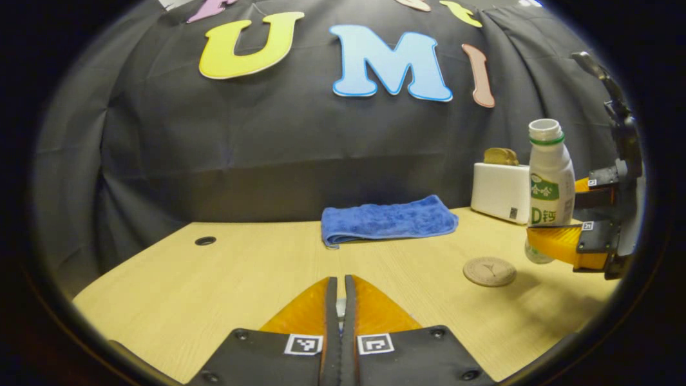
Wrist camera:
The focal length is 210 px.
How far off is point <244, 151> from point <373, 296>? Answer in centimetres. 53.7 cm
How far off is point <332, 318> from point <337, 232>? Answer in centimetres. 35.6 cm
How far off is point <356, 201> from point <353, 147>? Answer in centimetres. 17.4 cm
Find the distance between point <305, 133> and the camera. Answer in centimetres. 53.0 cm
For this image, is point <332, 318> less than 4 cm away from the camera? no
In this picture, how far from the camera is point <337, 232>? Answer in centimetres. 44.3 cm
